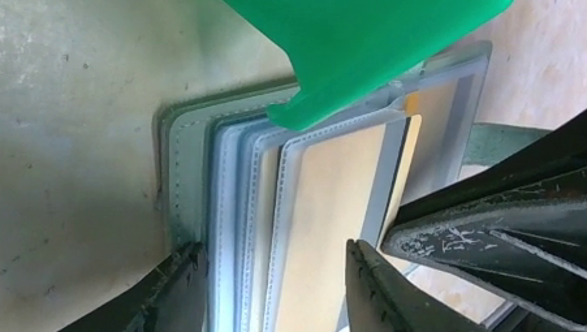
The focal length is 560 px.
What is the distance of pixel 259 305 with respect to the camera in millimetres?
166

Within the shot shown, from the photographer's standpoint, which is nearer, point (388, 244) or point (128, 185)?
point (128, 185)

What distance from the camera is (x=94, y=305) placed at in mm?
134

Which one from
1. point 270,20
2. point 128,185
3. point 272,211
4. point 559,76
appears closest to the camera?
point 270,20

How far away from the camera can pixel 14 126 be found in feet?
0.35

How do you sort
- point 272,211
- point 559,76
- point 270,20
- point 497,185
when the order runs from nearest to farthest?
point 270,20 < point 272,211 < point 497,185 < point 559,76

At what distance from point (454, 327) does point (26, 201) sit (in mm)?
86

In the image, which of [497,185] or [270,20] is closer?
[270,20]

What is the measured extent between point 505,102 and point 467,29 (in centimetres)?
24.0

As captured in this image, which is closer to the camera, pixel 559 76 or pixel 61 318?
pixel 61 318

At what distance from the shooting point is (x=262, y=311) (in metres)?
0.17

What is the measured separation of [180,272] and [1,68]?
0.05m

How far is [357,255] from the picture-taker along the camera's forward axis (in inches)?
5.16

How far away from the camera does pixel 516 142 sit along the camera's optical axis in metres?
0.24

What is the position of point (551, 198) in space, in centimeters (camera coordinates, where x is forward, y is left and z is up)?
(17.8, -8.0, -1.0)

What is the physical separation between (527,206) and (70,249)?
136 mm

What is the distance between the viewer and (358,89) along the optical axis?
3.76 inches

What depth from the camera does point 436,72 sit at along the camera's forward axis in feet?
0.66

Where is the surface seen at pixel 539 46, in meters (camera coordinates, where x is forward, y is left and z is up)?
(0.309, -0.132, 0.064)

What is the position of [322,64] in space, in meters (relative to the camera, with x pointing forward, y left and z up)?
(0.102, -0.005, 0.018)

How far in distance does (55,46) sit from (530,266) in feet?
0.57

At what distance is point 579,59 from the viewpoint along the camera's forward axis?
37.2cm
